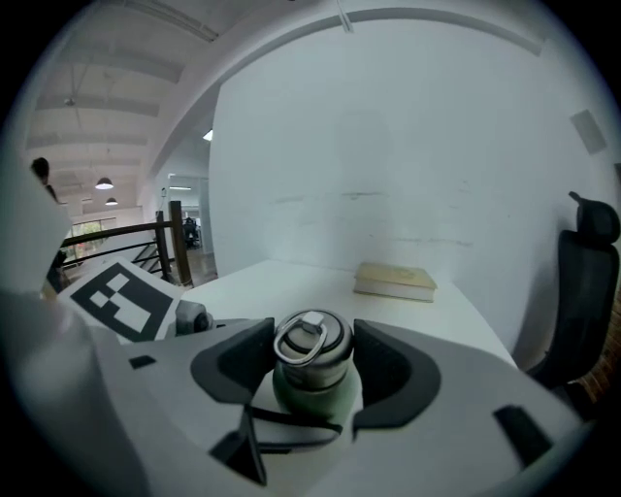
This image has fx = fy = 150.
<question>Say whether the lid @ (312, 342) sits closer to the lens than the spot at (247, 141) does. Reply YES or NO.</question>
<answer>YES.</answer>
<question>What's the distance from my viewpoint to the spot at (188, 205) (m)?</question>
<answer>That's 3.804 metres.</answer>
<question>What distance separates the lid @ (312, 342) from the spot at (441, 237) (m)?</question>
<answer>Best guess: 0.532 metres.</answer>
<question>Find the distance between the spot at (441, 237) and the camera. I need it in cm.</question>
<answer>39.5 centimetres.</answer>
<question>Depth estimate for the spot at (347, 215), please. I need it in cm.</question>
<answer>Approximately 51.9 centimetres.</answer>
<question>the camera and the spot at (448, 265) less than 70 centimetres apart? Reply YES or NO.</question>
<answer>YES.</answer>
